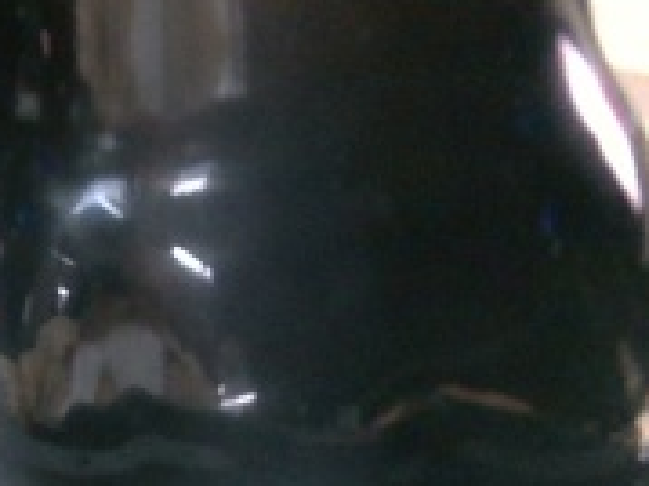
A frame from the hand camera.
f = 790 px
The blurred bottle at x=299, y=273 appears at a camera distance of 5.6 cm.
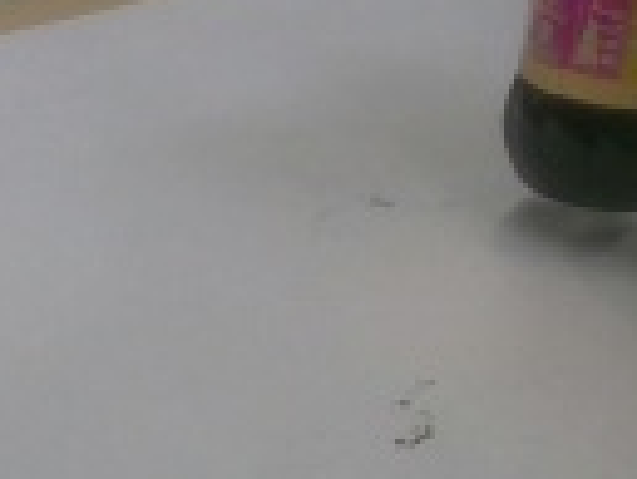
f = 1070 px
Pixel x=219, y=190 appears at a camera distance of 37.4 cm.
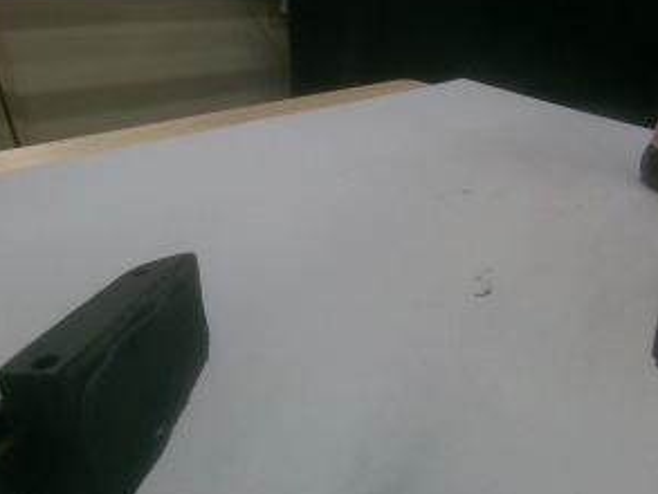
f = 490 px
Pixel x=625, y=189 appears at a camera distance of 39.2 cm.
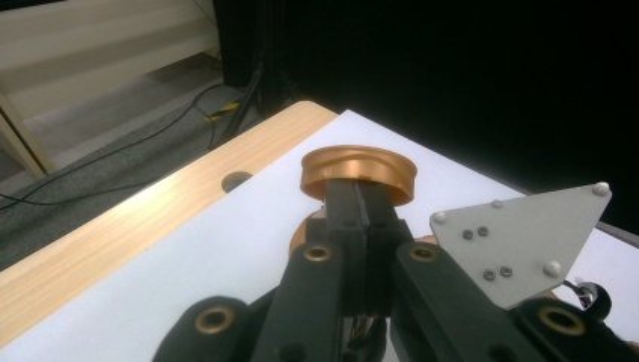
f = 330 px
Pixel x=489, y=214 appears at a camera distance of 15.4 cm.
